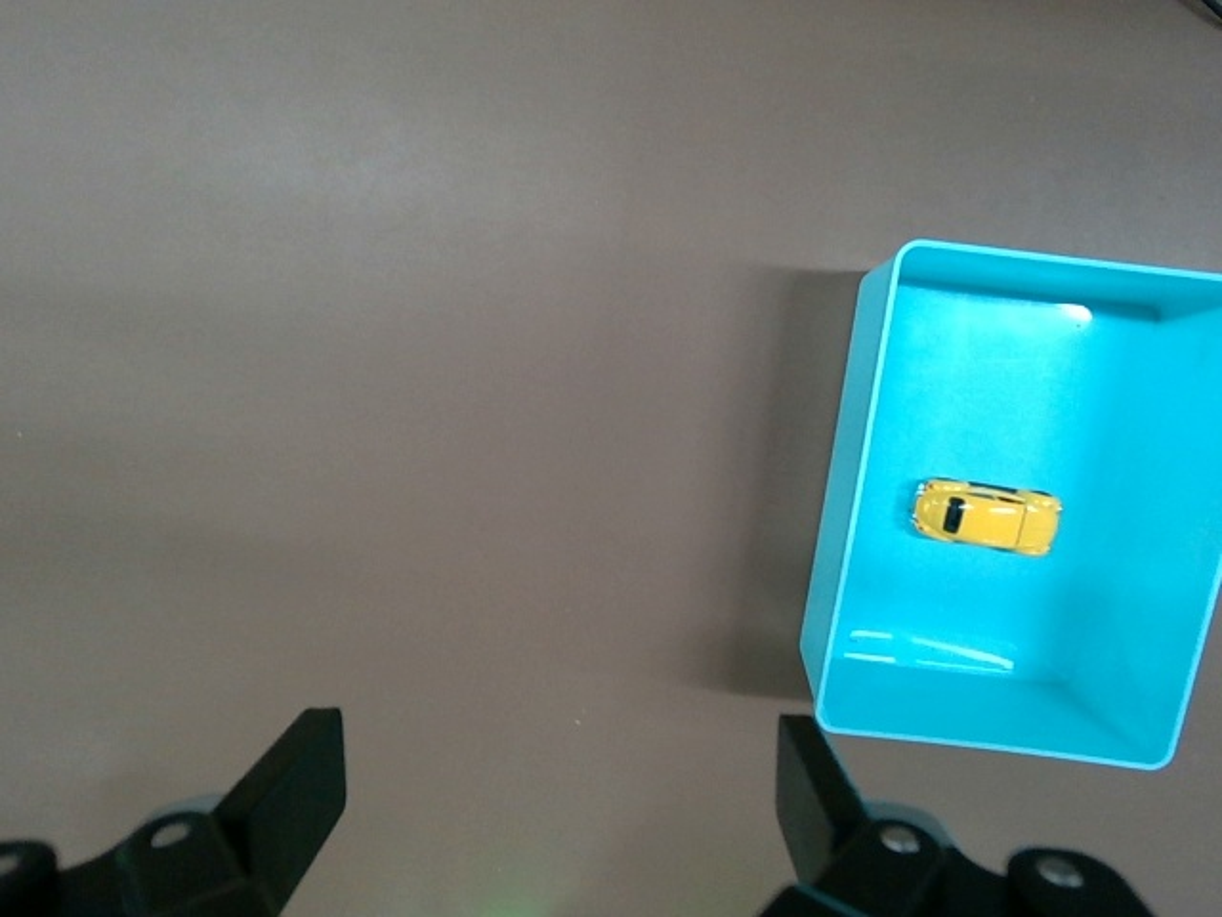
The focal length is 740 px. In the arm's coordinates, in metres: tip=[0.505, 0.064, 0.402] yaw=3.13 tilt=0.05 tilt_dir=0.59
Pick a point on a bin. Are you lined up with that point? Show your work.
Bin: at (1032, 256)
Spot straight below the gripper: (618, 462)
Error right in the image ≈ 0.249 m
Error up in the image ≈ 0.137 m
Image right, in the arm's axes = (cos(yaw), sin(yaw)) = (cos(3.13), sin(3.13)) = (-1.000, 0.012)
Image up, in the arm's axes = (-sin(yaw), cos(yaw)) = (-0.012, -1.000)
Move = error right * image right + error up * image up = 0.249 * (-1.000, 0.012) + 0.137 * (-0.012, -1.000) = (-0.251, -0.134) m
New position = tip + move = (0.505, 0.064) + (-0.251, -0.134) = (0.254, -0.070) m
Distance to move = sqrt((-0.251)^2 + (-0.134)^2) = 0.285 m
Lined up (within 0.02 m)? 0.285 >= 0.02, so no
